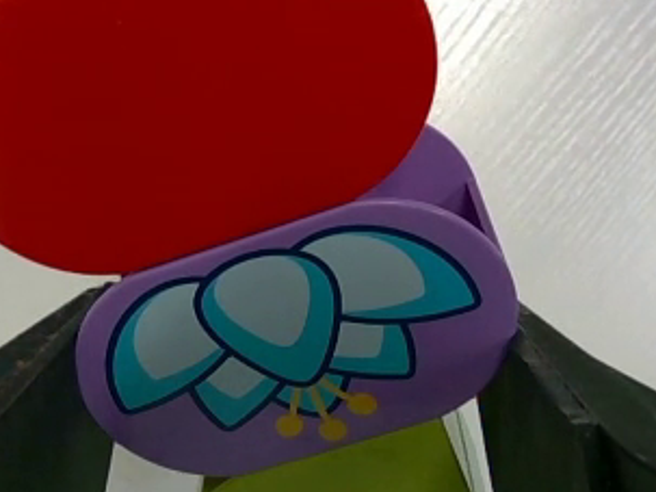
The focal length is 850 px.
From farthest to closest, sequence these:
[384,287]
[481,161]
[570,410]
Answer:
1. [481,161]
2. [384,287]
3. [570,410]

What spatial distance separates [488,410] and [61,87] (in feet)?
0.27

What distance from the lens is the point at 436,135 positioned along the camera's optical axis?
0.12 metres

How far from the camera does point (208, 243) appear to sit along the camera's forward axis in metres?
0.11

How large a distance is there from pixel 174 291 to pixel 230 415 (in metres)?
0.02

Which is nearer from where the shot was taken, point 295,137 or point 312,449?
point 295,137

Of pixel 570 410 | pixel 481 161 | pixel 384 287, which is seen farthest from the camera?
pixel 481 161

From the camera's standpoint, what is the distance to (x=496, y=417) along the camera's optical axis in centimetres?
12.8

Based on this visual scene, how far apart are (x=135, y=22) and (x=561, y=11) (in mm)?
201

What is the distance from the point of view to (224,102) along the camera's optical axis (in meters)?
0.10

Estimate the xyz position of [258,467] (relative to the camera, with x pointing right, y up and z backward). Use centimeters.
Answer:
(-1.0, -3.2, -12.7)

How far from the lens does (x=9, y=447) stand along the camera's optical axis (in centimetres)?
9.6

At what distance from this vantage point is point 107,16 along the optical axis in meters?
0.09

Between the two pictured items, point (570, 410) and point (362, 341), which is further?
point (362, 341)

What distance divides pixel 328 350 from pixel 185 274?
0.073ft

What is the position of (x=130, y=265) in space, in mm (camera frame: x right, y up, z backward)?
(-26, -2, -111)

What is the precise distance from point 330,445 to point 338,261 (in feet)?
0.10

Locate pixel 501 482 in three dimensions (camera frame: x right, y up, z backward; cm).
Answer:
(2.5, -3.4, -12.6)

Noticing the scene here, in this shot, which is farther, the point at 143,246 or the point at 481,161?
the point at 481,161

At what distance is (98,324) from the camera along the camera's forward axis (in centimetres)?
11.4

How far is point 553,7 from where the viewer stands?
26.4 centimetres

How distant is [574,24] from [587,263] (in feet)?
0.25

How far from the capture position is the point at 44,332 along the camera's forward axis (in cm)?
12.2
